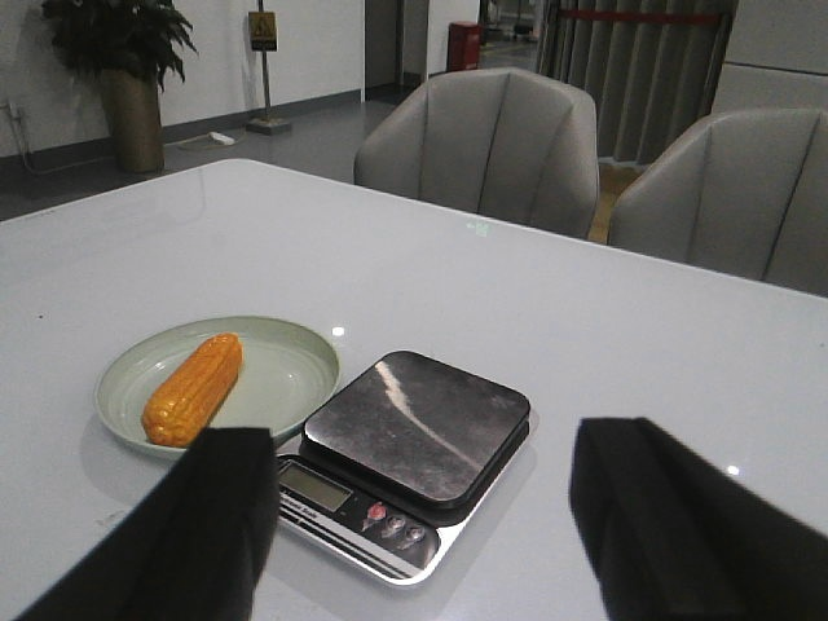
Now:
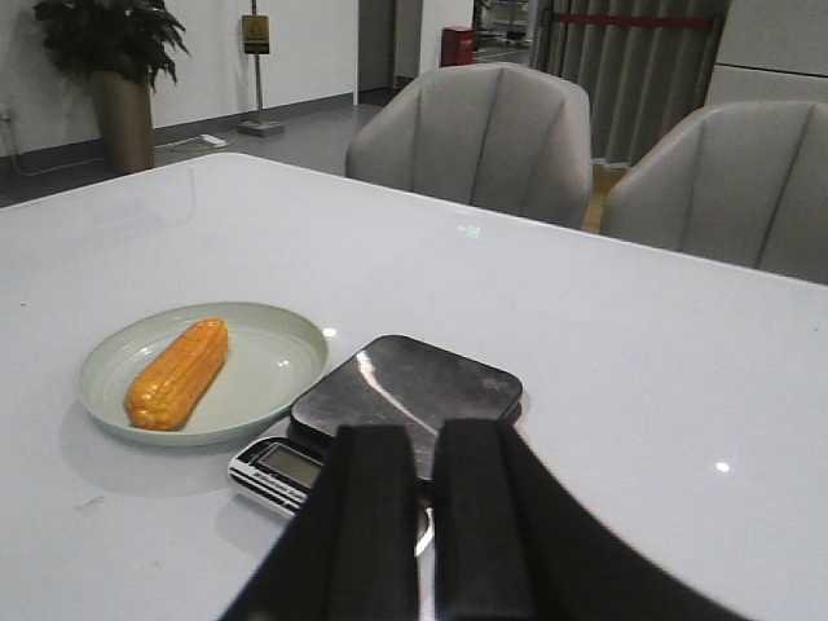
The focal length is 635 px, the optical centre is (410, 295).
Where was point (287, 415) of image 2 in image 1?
[300, 432]
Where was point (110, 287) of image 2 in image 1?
[125, 299]
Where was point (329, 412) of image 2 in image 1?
[341, 430]
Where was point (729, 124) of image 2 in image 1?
[736, 133]
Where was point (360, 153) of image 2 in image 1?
[368, 159]
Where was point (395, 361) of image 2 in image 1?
[405, 378]
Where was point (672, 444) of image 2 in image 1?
hidden
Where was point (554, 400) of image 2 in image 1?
[560, 416]
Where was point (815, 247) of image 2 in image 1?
[821, 256]
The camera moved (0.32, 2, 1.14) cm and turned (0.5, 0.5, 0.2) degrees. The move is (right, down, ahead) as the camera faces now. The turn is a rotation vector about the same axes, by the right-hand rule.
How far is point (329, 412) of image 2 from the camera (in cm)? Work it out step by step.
Match in image 1: (341, 430)
Lens distortion: small
With the camera's turn undone = (341, 430) rotated by (-0.5, -0.5, -0.2) degrees = (336, 436)
Shift in y = 436 - 412 = 24 px
Pixels from centre = 436 - 295 = 141 px
Depth = (focal length · move down - pixels from centre · move ahead) / shift = (635 · 2 - 141 · 1.14) / 24 = (1270 - 160.74) / 24 = 1109.26 / 24 = 46.2 cm
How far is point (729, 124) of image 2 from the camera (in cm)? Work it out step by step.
Match in image 1: (736, 133)
Lens distortion: small
With the camera's turn undone = (736, 133) rotated by (-0.5, -0.5, -0.2) degrees = (728, 138)
Shift in y = 138 - 124 = 14 px
Pixels from centre = 138 - 295 = -157 px
Depth = (focal length · move down - pixels from centre · move ahead) / shift = (635 · 2 - (-157) · 1.14) / 14 = (1270 - (-178.98)) / 14 = 1448.98 / 14 = 103.5 cm
